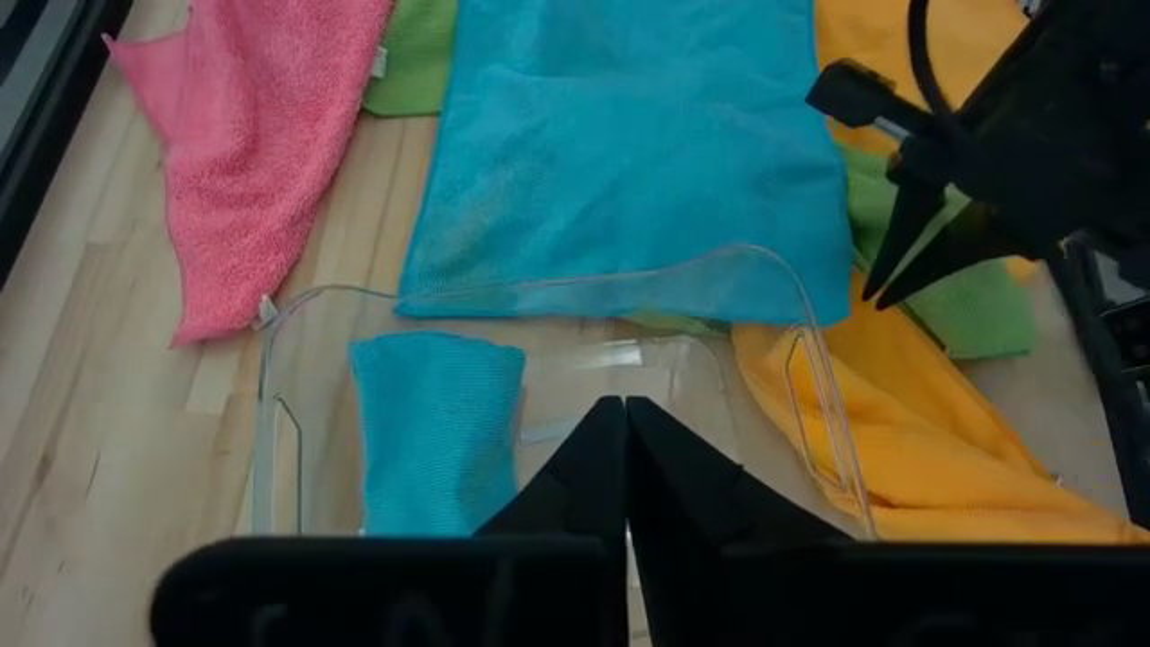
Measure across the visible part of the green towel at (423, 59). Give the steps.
Real size: about 4.3 cm
Edges: (387, 52), (447, 64)
Apparent size = sqrt((447 - 387)^2 + (64 - 52)^2) = 61 px
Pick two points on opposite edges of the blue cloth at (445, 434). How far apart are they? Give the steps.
Real size: about 7.6 cm
Edges: (363, 434), (511, 434)
Apparent size = 511 - 363 = 148 px
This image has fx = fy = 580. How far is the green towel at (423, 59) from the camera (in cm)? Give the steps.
Depth = focal length * real size / apparent size = 580 * 4.3 / 61 = 40.9 cm
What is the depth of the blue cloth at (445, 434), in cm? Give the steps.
Depth = focal length * real size / apparent size = 580 * 7.6 / 148 = 29.8 cm
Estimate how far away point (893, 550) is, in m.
0.035
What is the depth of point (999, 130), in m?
0.219
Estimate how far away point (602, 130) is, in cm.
38.1
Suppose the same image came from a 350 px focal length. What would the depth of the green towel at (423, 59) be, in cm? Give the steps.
Depth = focal length * real size / apparent size = 350 * 4.3 / 61 = 24.7 cm
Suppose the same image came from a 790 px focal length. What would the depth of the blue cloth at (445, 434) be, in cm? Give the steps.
Depth = focal length * real size / apparent size = 790 * 7.6 / 148 = 40.6 cm
